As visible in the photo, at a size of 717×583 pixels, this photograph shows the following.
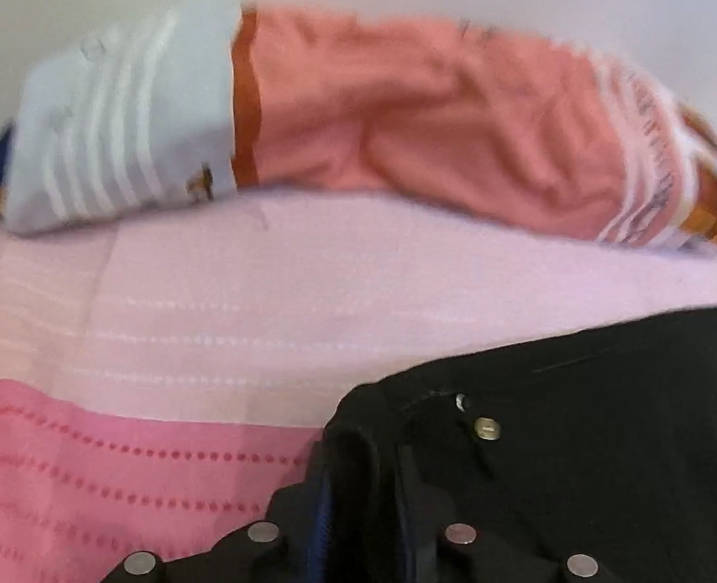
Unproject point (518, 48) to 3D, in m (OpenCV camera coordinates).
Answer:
(0.122, -0.195, 0.258)

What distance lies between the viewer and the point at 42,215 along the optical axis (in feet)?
0.592

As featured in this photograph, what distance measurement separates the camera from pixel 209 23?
22.1 centimetres

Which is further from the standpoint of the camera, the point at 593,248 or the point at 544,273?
the point at 593,248

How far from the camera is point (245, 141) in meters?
0.207

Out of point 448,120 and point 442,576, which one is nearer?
point 442,576

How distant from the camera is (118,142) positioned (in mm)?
181

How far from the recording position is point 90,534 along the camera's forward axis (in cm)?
10.3

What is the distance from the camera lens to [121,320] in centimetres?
17.0

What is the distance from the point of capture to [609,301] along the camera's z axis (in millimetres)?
253

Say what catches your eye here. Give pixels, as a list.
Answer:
- metal button [487,428]

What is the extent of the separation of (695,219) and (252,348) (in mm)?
399

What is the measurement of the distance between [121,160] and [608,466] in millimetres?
287

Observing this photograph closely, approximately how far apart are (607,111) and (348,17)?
0.217 metres

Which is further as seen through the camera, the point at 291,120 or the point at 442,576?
the point at 291,120

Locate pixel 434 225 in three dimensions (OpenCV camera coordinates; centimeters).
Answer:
(4.9, -4.4, 25.9)

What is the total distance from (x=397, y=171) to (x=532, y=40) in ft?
0.600

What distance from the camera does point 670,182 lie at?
0.261 m
